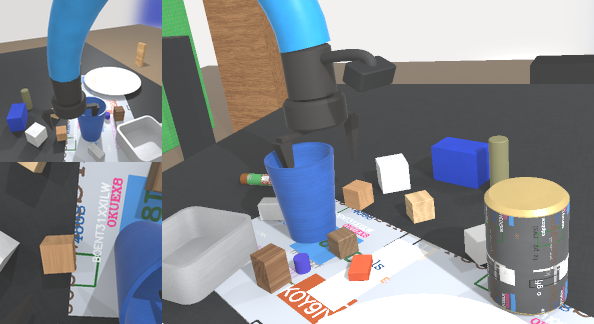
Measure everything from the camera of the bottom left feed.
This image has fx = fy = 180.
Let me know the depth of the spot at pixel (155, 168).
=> 0.15 m.
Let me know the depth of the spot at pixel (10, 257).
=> 0.21 m.
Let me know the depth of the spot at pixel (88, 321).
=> 0.23 m.
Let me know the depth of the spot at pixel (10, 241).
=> 0.19 m.
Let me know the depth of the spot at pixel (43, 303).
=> 0.23 m.
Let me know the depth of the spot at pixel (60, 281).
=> 0.21 m.
